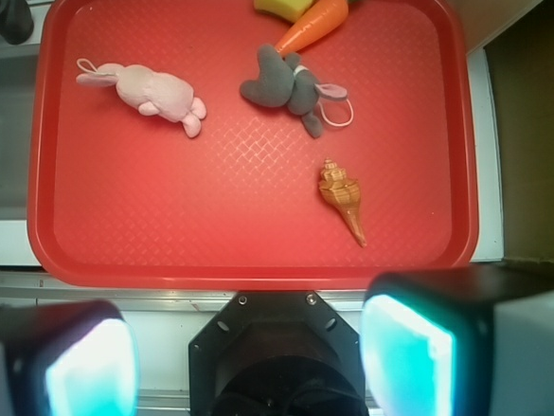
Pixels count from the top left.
depth of the surface at (106, 77)
Measure in meters. Answer in a sentence.

The distance between the lens and the surface at (106, 77) is 0.238 metres.

Give me the depth of the surface at (35, 151). Measure in meters. Answer in a sentence.

The surface at (35, 151) is at a depth of 0.260 metres.

I want to know how far the surface at (106, 77) is from the surface at (35, 151). Measure in meters. Answer in a sentence.

The actual distance between the surface at (106, 77) and the surface at (35, 151) is close to 0.101 metres.

Give the depth of the surface at (341, 250) relative to the camera. Measure in meters. Answer in a sentence.

The surface at (341, 250) is at a depth of 0.290 metres.

What's the z-distance of the surface at (254, 179) from the camera (meters)? Answer in a sentence.

The surface at (254, 179) is at a depth of 0.287 metres.

Quick one: depth of the surface at (267, 66) (meters)? Answer in a sentence.

The surface at (267, 66) lies at roughly 0.254 metres from the camera.

